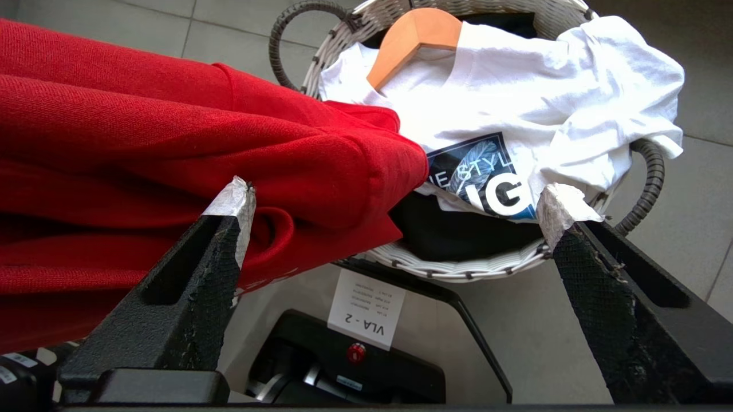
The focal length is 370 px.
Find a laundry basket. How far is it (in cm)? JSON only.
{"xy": [502, 264], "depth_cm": 42.9}
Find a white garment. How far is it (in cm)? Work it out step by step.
Position in the image: (533, 107)
Endpoints: (499, 29), (507, 216)
Size in the image = √((507 − 499)² + (216 − 29)²) = 187 px
Real size ≈ 20.6 cm
Depth = focal length × real size ÷ size in the image = 370 × 20.6 ÷ 187 = 40.8 cm
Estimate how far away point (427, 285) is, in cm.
54.8
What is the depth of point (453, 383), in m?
0.529
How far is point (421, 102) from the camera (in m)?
0.445
